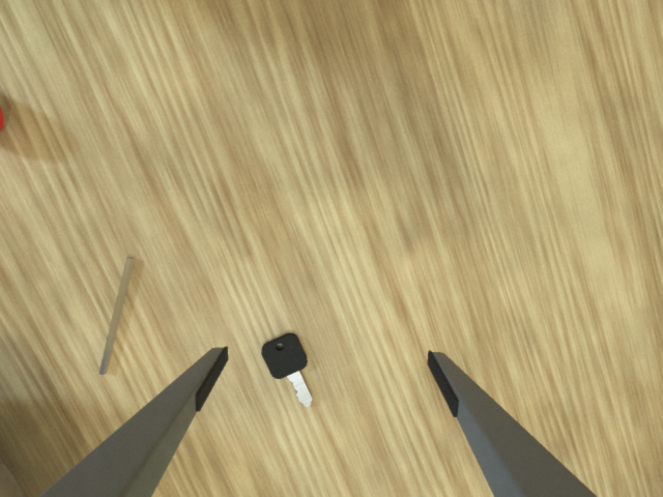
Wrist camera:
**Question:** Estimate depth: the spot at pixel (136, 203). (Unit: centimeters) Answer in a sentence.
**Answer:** The spot at pixel (136, 203) has a depth from the camera of 18.1 centimetres.

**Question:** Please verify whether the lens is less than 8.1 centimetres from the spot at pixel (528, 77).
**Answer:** no

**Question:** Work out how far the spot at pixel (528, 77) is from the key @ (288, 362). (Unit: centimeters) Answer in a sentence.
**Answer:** The straight-line distance between the spot at pixel (528, 77) and the key @ (288, 362) is 18.6 centimetres.

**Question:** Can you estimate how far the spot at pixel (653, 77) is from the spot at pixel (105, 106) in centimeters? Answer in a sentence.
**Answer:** In the real scene, the spot at pixel (105, 106) and the spot at pixel (653, 77) are separated by 26.8 centimetres, point to point.

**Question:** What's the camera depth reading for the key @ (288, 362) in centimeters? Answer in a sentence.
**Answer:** The distance from the camera to the key @ (288, 362) is 19.5 centimetres.

